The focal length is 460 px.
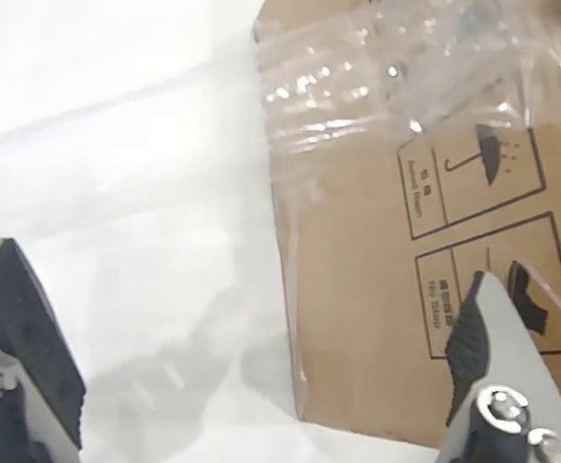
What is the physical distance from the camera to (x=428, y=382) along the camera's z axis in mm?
143

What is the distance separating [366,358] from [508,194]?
8.2cm

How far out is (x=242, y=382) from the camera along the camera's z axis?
8.67 inches

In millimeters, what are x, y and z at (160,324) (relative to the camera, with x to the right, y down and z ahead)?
(-57, 45, 212)

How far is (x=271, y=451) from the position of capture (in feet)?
0.709

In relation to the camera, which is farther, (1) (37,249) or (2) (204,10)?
(2) (204,10)

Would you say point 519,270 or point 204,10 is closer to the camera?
point 519,270

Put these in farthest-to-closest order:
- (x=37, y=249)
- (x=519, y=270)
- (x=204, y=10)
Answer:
(x=204, y=10) → (x=37, y=249) → (x=519, y=270)

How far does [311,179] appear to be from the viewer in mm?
213

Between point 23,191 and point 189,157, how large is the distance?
0.275 feet

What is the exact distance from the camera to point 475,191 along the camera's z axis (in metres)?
0.130

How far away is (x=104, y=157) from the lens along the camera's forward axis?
22.4 cm

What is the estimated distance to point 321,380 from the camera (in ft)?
0.667

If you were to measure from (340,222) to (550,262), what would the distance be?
0.301 feet

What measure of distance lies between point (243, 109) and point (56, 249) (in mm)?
129

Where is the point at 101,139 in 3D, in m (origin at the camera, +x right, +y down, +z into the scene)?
(-0.091, -0.047, 0.226)

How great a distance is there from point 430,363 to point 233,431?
0.112m

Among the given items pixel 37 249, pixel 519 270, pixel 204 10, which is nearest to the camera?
pixel 519 270

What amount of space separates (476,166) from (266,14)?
183 mm

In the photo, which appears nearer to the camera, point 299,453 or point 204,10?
point 299,453

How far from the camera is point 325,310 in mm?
202

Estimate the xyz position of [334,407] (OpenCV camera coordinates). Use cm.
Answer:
(2.4, 7.7, 19.5)

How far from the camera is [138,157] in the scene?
0.759 feet
